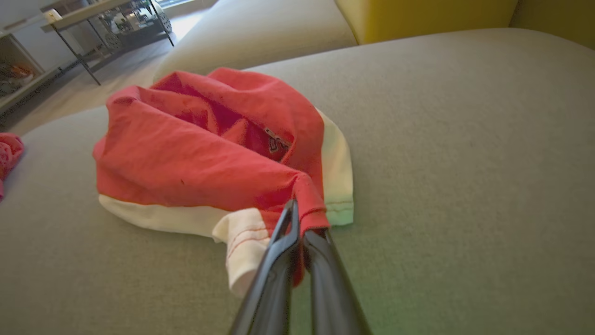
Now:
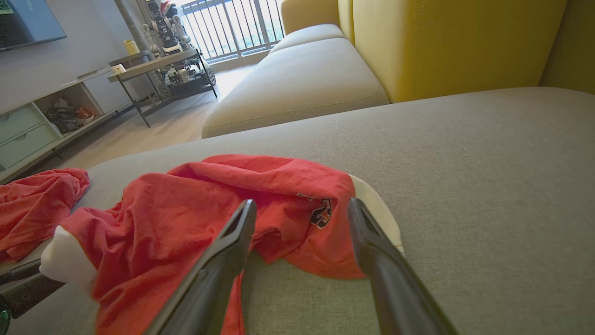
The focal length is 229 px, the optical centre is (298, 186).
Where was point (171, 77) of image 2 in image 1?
[119, 24]
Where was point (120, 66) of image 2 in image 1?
[53, 12]
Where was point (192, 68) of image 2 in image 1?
[143, 12]
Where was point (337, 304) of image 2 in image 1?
hidden
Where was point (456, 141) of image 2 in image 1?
[416, 83]
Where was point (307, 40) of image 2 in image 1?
out of view
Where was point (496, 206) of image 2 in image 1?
[447, 148]
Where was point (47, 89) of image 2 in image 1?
out of view
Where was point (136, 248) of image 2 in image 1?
moved
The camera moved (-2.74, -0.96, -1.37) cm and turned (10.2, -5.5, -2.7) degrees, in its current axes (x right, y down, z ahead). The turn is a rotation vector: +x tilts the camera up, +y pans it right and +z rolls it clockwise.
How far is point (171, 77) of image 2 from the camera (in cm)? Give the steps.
Match in image 1: (119, 24)
Lens distortion: too large to triangulate
Depth ≈ 278.5 cm
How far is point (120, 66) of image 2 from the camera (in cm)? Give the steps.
Match in image 1: (53, 12)
Lens distortion: too large to triangulate
Depth ≈ 186.0 cm
